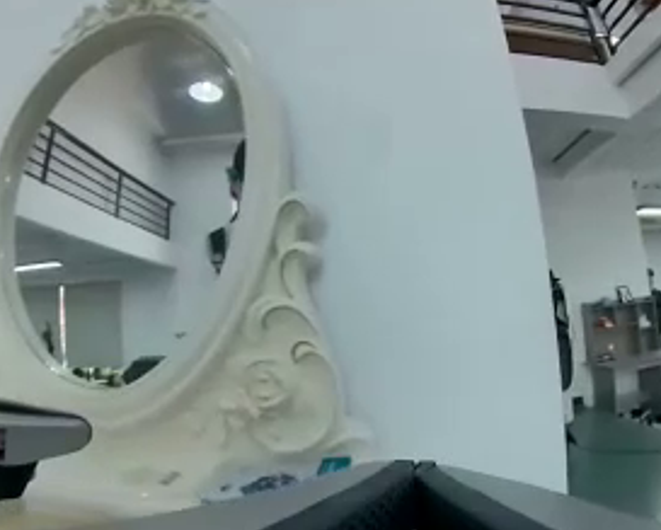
What's the z-distance of the spot at [190, 461] from the camera?
A: 23.4 cm
B: 41.6 cm
B
At what distance from the camera does the spot at [560, 192] appear?
A: 334.7 cm
B: 202.5 cm
C: 553.2 cm
D: 914.3 cm
A
How far off is the spot at [190, 461] from the spot at [219, 199]?
A: 34.2 cm
B: 17.0 cm
C: 24.1 cm
A
From this vantage point, how far off is the spot at [633, 209]?
A: 327.7 cm
B: 158.6 cm
C: 1399.1 cm
D: 677.1 cm
A
Let me know the depth of the spot at [262, 102].
A: 10.9 cm
B: 48.0 cm
C: 22.8 cm
D: 100.8 cm
B
